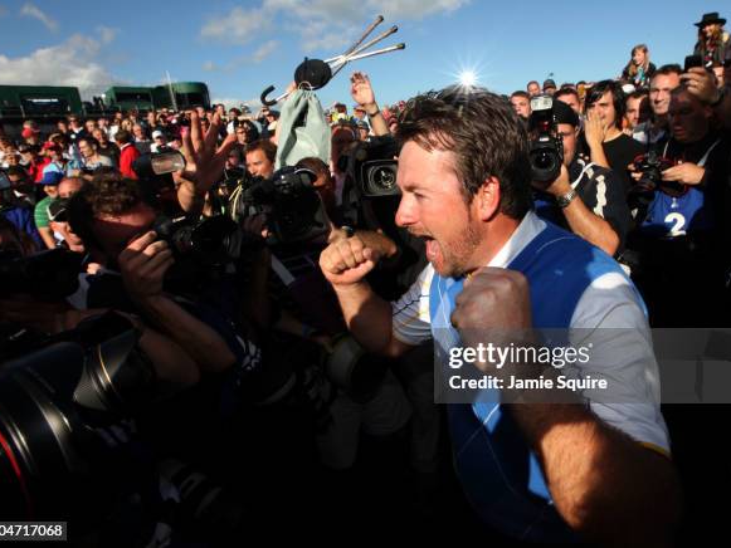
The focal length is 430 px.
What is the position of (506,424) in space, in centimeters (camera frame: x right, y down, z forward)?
(46, 49, 139)

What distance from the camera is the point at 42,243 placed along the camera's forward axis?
598 cm

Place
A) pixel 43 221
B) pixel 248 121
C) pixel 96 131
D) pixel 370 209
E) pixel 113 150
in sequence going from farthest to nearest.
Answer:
pixel 96 131 > pixel 113 150 > pixel 248 121 > pixel 43 221 > pixel 370 209

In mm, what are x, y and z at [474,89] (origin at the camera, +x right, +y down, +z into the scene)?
(420, -707, 1639)

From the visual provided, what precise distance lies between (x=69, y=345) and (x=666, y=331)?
12.3 ft

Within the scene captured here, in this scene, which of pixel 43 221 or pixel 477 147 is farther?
pixel 43 221

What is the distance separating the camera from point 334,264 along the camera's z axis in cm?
175

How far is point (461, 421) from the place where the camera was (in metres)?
1.59

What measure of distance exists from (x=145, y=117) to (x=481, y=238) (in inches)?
1000

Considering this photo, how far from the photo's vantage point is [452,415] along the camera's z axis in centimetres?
167

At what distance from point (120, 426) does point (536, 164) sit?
2422mm

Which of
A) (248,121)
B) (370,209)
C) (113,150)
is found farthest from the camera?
(113,150)

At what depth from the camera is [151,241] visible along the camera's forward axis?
6.12 feet

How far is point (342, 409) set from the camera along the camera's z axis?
2.68 meters

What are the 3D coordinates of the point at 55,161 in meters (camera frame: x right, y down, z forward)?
(-6.23, -2.27, 8.59)

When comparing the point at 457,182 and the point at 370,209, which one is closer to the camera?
the point at 457,182

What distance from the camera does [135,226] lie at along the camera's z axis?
7.41ft

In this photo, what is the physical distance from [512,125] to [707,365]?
2445 mm

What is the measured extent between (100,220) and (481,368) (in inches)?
83.3

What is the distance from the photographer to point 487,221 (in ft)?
5.00

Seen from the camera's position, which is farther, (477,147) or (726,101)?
(726,101)

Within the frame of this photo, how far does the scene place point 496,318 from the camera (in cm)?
94

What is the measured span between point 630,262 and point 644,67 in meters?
7.48
